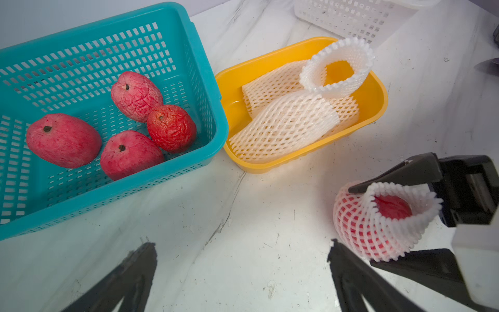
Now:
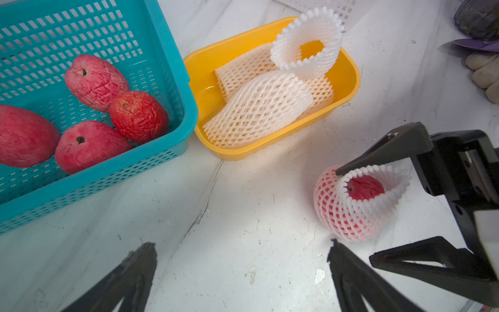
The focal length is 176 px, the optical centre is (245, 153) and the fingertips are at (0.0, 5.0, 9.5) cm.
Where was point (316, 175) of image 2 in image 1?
[336, 192]
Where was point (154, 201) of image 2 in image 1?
[180, 207]
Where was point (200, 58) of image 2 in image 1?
[229, 75]
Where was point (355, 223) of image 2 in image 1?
[381, 243]
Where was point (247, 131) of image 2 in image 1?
[272, 147]
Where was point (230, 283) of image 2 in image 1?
[248, 295]
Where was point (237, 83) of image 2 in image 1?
[263, 99]
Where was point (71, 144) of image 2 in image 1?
[114, 151]
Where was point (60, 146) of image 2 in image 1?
[105, 152]
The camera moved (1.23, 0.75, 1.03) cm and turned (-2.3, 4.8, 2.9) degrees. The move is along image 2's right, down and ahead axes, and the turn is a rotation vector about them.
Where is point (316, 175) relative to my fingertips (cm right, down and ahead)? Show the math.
In image 1: (336, 192)
Lens distortion: small
With the camera's turn undone = (336, 192) rotated by (2.3, -4.8, -2.9) degrees = (319, 179)
Parallax in y = 179 − 175 = 4 px, too small to triangulate
Estimated depth ≈ 26.5 cm
Right of the camera ≈ 10.7 cm
Down from the camera ≈ 3.1 cm
From the fingertips = (right, down, depth) − fingertips = (10.7, 3.1, 26.5) − (0.0, 5.0, 9.5) = (10.7, -1.9, 17.0) cm
Between the fingers? no
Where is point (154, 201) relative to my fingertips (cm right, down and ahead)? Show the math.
In image 1: (180, 207)
Lens distortion: small
With the camera's turn undone = (180, 207) rotated by (2.3, -4.8, -2.9) degrees = (166, 205)
Parallax in x = 166 − 154 = 12 px
Pixels from centre = 166 − 245 = -79 px
Depth = (focal length × move right − pixels from centre × move ahead) ÷ parallax = (176 × 1.23 − (-79) × 1.03) ÷ 12 = (216.48 − (-81.37)) ÷ 12 = 297.85 ÷ 12 = 24.8 cm
Right of the camera ≈ -12.9 cm
Down from the camera ≈ 6.4 cm
From the fingertips = (right, down, depth) − fingertips = (-12.9, 6.4, 24.8) − (0.0, 5.0, 9.5) = (-12.9, 1.4, 15.3) cm
Between the fingers? no
